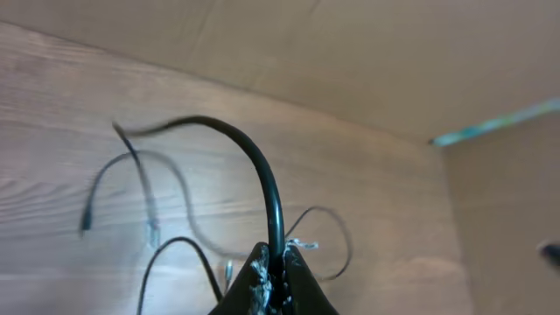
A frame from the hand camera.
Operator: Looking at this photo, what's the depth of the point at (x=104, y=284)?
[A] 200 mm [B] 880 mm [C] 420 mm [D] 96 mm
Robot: C
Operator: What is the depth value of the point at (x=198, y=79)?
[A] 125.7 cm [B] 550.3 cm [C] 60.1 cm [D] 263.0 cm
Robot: C
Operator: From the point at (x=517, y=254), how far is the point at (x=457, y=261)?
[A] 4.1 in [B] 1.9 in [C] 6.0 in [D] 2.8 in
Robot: C
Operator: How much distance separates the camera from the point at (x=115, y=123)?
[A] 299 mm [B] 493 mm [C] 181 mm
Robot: B
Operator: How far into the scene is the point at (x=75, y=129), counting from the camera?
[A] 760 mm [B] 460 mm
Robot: B
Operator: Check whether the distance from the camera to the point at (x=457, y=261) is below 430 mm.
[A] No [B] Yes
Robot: A
